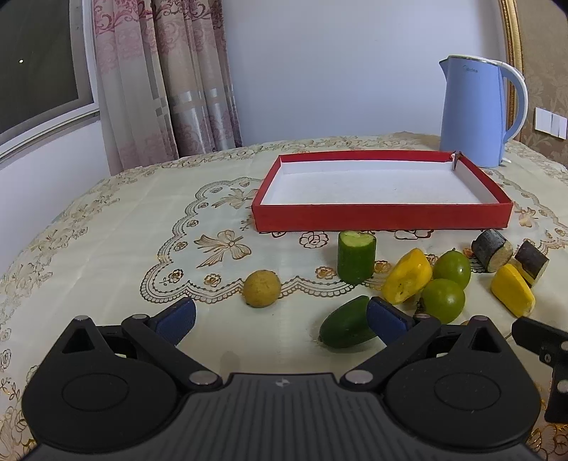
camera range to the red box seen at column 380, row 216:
26 cm.
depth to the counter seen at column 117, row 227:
37 cm.
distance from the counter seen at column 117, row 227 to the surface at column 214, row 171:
22 cm.
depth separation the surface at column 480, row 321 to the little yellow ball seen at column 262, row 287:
12 cm.
